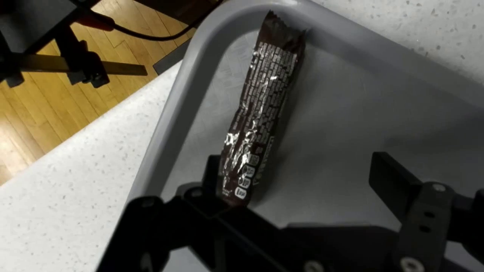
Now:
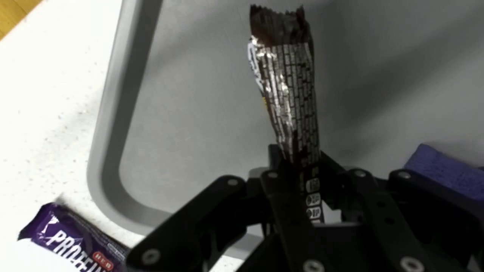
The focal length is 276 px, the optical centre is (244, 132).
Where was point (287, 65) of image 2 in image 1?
moved
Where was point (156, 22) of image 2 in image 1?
[182, 144]
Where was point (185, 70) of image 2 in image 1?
hidden
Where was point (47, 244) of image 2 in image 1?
out of view
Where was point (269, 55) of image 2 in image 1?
moved
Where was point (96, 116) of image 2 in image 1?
[121, 211]
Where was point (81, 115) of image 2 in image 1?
[110, 208]
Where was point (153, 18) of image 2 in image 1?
[180, 142]
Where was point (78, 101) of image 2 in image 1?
[109, 196]
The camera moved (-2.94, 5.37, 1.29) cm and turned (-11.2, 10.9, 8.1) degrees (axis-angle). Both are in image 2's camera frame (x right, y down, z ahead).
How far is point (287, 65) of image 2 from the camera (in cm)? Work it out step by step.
In image 1: it moved, so can't triangulate
Depth ≈ 12.5 cm
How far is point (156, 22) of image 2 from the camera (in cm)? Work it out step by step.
In image 1: (182, 144)
Lens distortion: small
Corrected for the turn = (182, 144) rotated by (11.2, -10.9, -8.1) degrees = (122, 102)
Disparity in y = 102 - 22 = 80 px
Pixels from centre = 102 - 132 = -30 px
Depth = (focal length · move down - pixels from centre · move ahead) / disparity = (276 · 5.37 - (-30) · 1.29) / 80 = (1482.12 - (-38.7)) / 80 = 1520.82 / 80 = 19.0 cm
